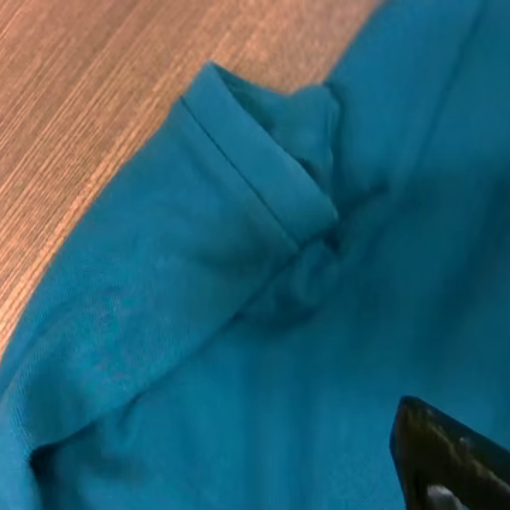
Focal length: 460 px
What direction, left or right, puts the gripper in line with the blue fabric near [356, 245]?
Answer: right
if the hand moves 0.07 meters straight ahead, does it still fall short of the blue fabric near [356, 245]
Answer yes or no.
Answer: Yes.
